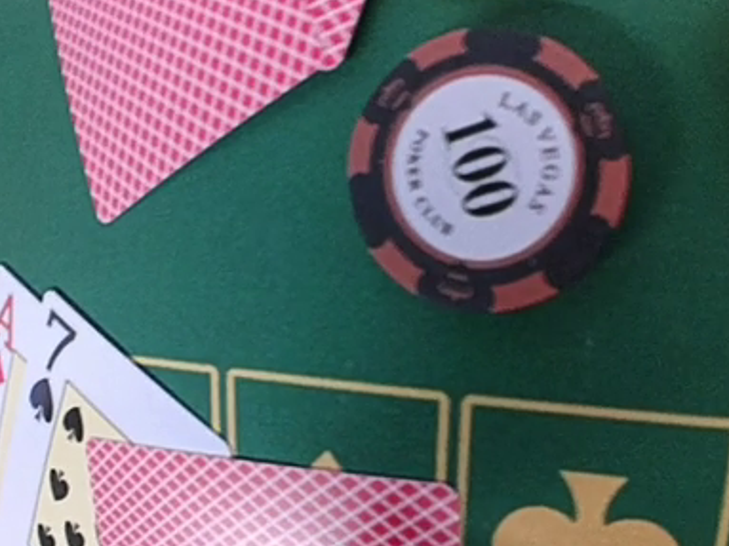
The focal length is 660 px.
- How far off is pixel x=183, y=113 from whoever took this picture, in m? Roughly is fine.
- Roughly 0.12 m.
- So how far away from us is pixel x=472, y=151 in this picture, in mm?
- The camera is 87 mm from pixel x=472, y=151.
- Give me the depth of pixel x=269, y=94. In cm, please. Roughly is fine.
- I'd say 11 cm.
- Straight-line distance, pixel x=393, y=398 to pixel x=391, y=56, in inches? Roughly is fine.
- roughly 2 in
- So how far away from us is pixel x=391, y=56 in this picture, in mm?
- Looks like 103 mm.
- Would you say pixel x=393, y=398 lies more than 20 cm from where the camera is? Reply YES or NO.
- NO
